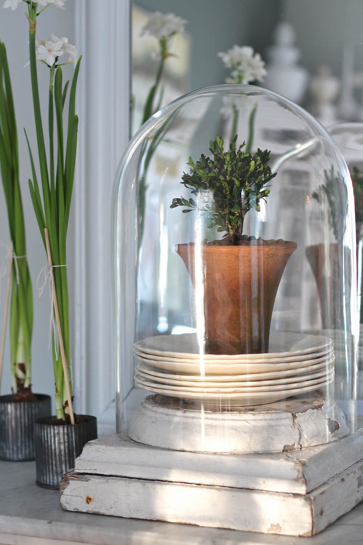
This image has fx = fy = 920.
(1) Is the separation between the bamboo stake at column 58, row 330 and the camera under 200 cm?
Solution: Yes
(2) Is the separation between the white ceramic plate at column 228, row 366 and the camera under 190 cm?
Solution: Yes
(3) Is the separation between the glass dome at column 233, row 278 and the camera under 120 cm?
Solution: Yes
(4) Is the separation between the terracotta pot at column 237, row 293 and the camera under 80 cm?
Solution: No
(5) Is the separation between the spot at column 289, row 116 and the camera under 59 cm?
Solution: No
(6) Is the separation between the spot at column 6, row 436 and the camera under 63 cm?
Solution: No
